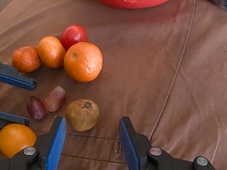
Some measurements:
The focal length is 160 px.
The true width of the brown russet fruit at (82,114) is 3 cm.
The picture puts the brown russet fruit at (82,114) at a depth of 12 cm.
